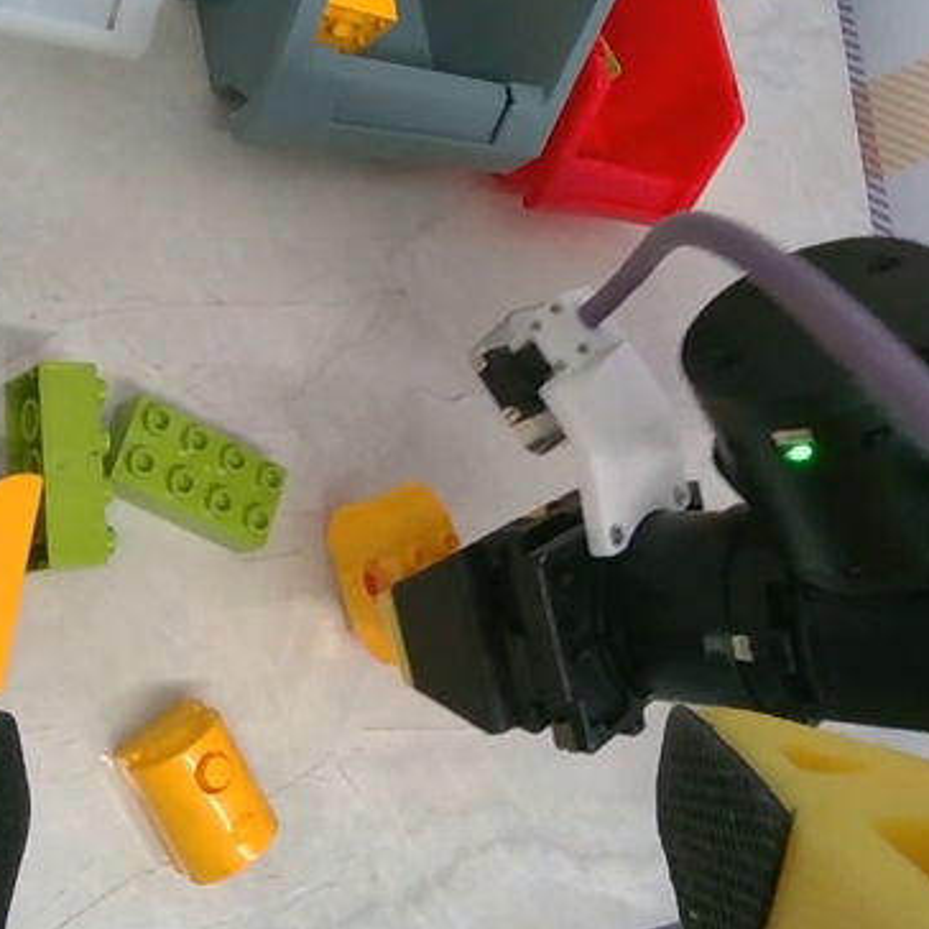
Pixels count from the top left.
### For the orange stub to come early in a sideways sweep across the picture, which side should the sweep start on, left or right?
left

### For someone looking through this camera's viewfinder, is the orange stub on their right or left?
left

